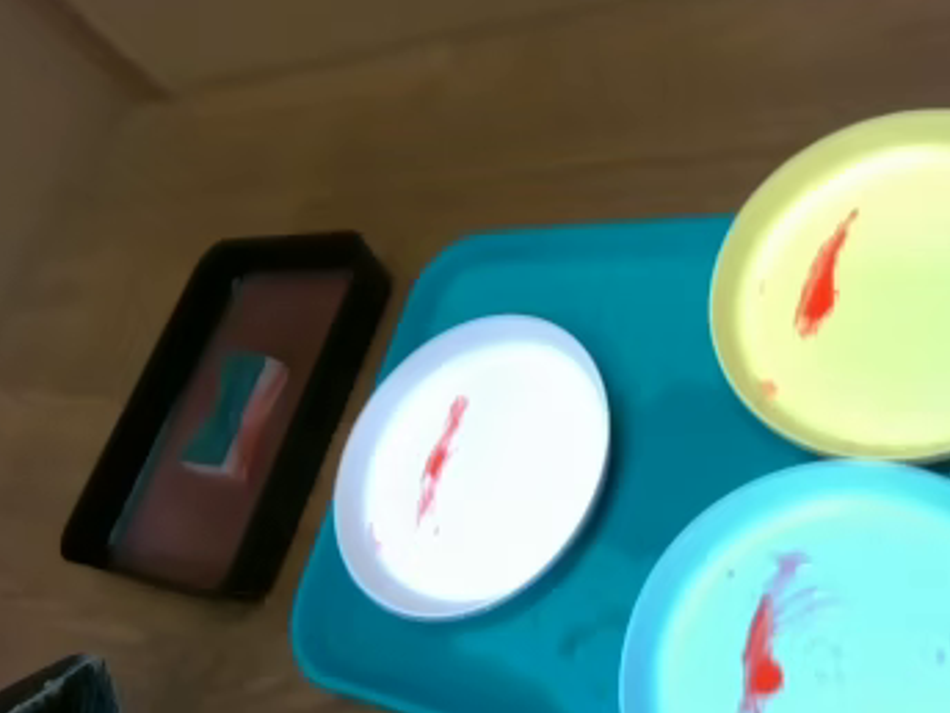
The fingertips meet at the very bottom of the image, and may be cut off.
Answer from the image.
Does aligning the hand with the white plate at 476,451 involve moving right?
[a] Yes
[b] No

b

Camera-to-white plate at 476,451 range?
[a] 922mm
[b] 538mm
[c] 314mm
[d] 1579mm

b

